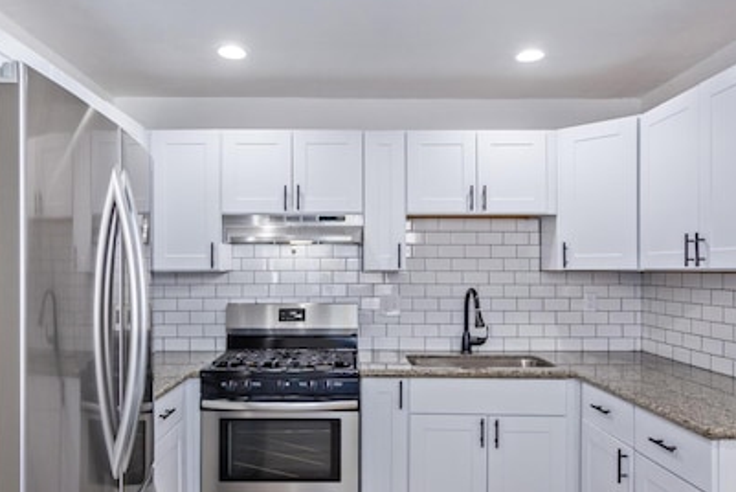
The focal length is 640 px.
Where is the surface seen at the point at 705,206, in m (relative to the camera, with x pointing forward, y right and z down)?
(2.65, 1.35, -0.16)

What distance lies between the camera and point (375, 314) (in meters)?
3.92

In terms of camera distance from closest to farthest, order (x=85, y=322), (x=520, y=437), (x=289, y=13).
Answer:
(x=85, y=322)
(x=289, y=13)
(x=520, y=437)

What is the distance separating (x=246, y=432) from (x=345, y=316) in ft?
3.16

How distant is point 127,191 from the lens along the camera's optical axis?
5.62ft

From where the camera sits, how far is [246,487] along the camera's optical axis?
10.4 feet

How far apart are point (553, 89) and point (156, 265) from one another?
8.19 feet

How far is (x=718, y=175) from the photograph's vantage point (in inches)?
100

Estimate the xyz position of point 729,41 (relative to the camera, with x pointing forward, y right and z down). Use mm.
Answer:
(3032, 1652, -936)

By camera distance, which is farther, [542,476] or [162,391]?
[542,476]

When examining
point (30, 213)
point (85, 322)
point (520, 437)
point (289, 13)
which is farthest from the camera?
point (520, 437)

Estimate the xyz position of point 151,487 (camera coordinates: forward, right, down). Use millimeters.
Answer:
(1971, -676, 752)

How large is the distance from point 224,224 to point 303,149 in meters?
0.63

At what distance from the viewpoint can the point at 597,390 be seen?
3036 mm

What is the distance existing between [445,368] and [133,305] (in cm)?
205

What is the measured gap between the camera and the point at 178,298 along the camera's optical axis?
3.86 m

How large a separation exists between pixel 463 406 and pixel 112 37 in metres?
2.44

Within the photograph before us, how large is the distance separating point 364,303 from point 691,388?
1816 mm

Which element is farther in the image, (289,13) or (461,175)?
(461,175)

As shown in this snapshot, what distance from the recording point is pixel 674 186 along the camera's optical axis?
291 cm

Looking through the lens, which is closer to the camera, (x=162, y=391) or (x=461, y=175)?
(x=162, y=391)

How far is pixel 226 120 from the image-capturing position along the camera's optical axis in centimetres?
395

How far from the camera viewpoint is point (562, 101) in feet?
13.3
